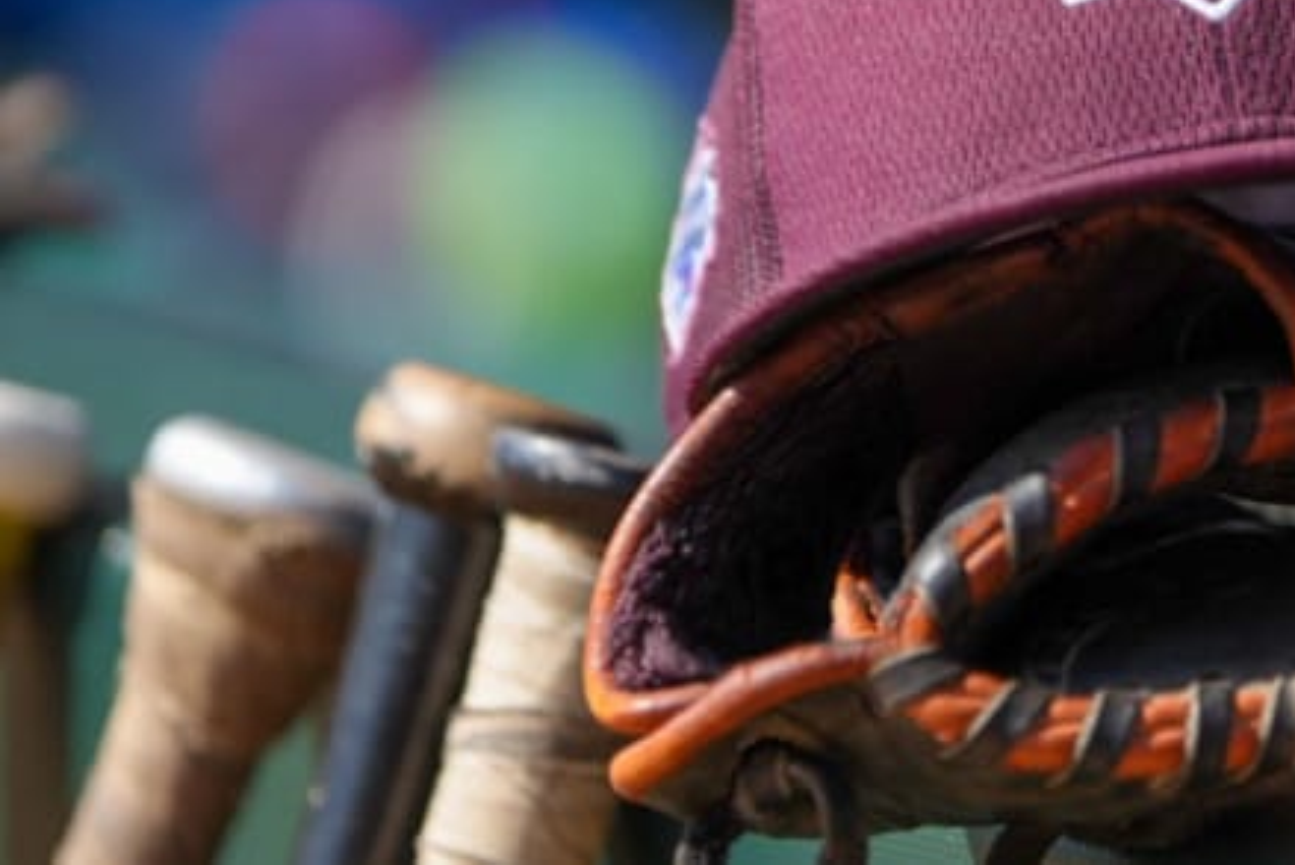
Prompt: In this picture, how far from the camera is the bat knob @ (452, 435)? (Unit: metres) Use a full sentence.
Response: The image puts the bat knob @ (452, 435) at a depth of 0.971 m.

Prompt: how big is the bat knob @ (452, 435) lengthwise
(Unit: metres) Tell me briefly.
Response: The estimated length of the bat knob @ (452, 435) is 0.051 m.

